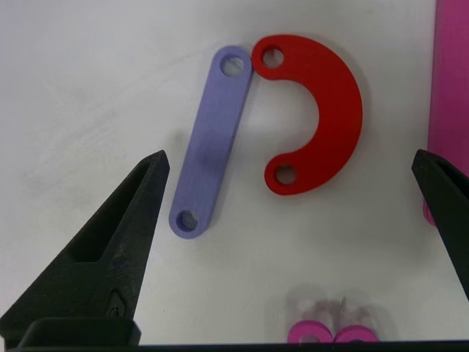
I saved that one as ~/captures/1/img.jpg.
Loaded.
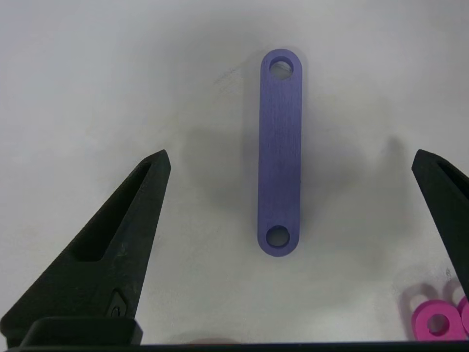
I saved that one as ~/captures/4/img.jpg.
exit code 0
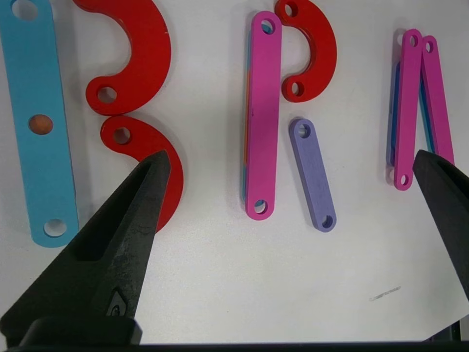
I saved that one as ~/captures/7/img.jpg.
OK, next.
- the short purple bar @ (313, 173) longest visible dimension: 8.8 cm
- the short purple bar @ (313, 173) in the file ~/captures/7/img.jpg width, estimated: 2.0 cm
